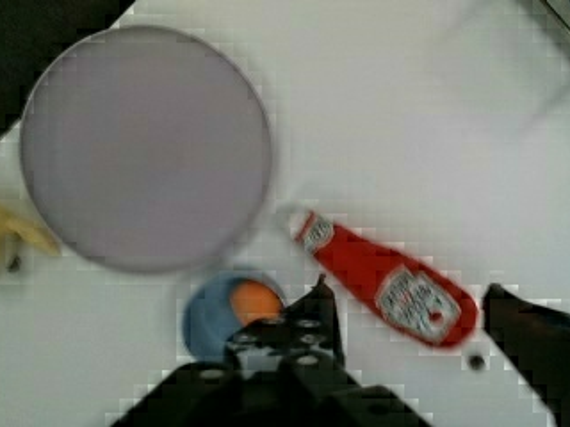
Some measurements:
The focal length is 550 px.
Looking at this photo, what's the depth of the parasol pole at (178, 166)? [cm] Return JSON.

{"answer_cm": null}

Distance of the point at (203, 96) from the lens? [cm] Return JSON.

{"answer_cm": 54.9}

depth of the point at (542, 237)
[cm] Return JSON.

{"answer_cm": 55.9}

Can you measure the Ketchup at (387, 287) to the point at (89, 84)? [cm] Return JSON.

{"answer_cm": 34.1}

